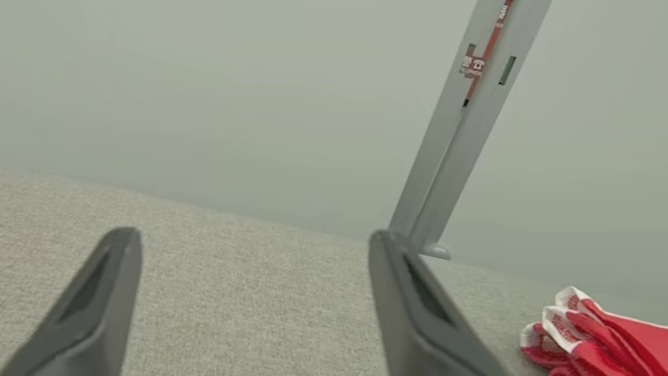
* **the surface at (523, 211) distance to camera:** 81.0 cm
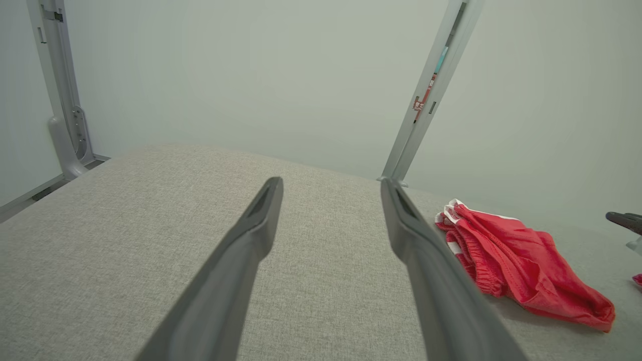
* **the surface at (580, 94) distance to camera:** 63.7 cm
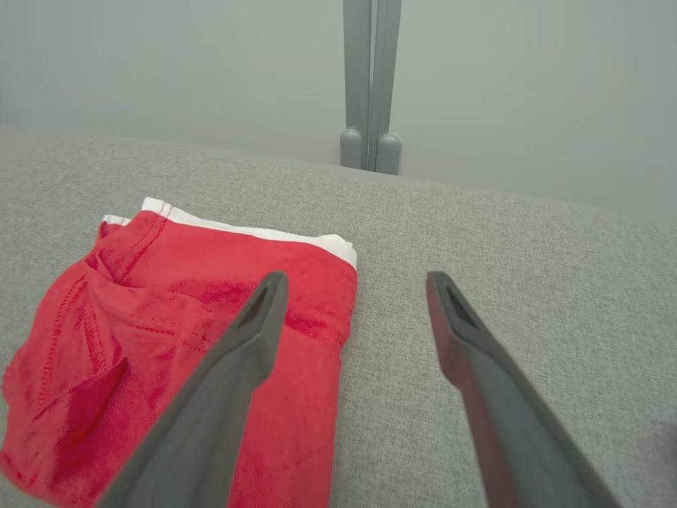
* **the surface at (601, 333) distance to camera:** 21.8 cm
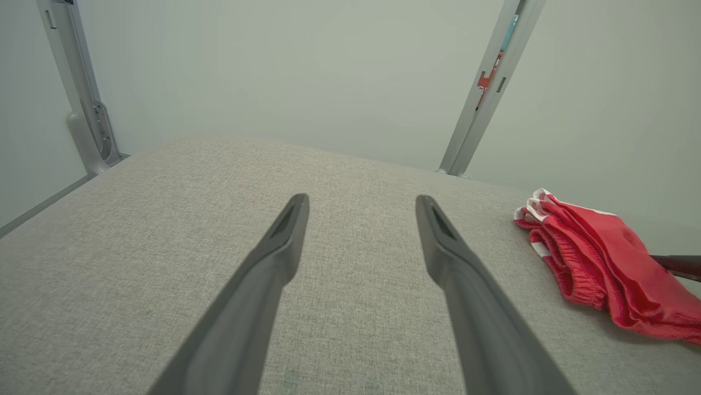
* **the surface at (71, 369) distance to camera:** 14.1 cm
